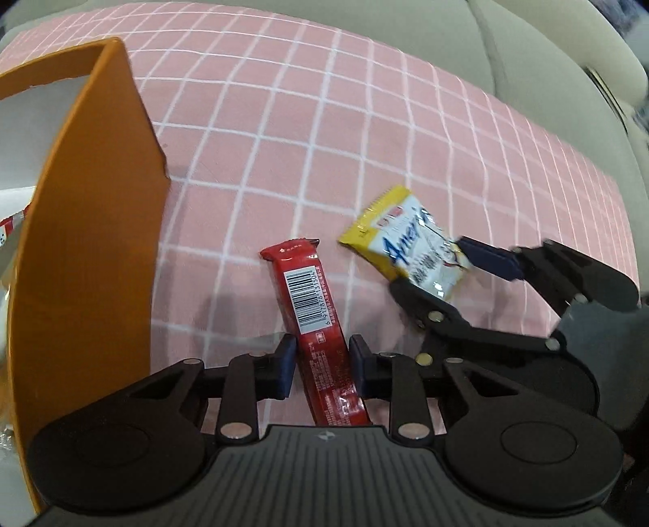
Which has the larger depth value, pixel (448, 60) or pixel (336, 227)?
pixel (448, 60)
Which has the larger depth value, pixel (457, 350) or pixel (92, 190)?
pixel (457, 350)
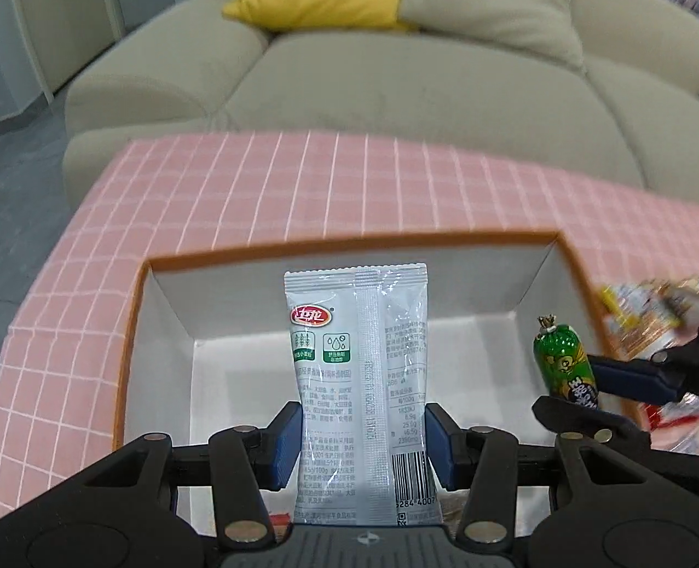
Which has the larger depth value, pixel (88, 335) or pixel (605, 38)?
pixel (605, 38)
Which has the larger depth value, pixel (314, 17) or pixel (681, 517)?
pixel (314, 17)
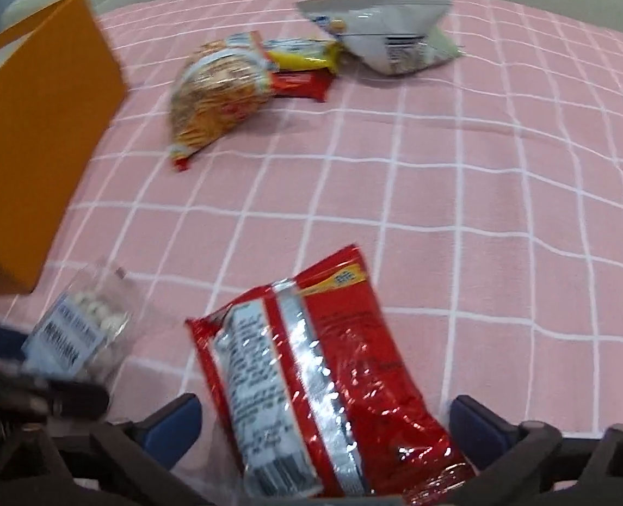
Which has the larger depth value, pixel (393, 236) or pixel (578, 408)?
pixel (393, 236)
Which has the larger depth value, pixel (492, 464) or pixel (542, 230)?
pixel (542, 230)
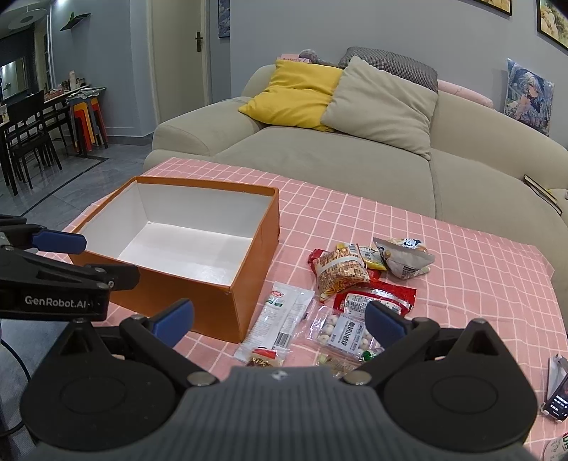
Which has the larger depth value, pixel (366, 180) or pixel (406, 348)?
pixel (366, 180)
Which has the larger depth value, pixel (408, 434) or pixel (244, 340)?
pixel (244, 340)
